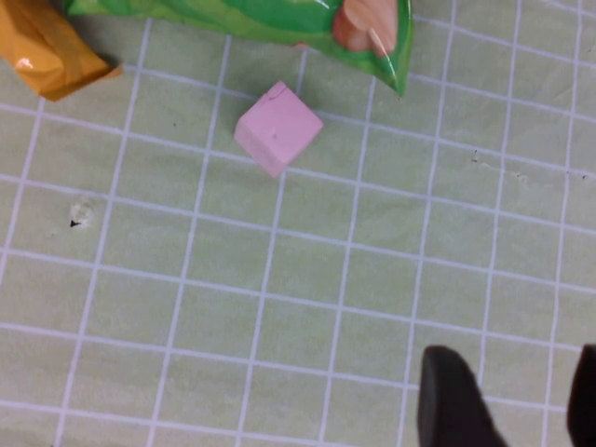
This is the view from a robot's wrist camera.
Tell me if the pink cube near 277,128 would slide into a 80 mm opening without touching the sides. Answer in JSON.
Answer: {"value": true}
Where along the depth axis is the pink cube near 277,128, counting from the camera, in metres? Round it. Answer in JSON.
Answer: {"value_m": 0.31}
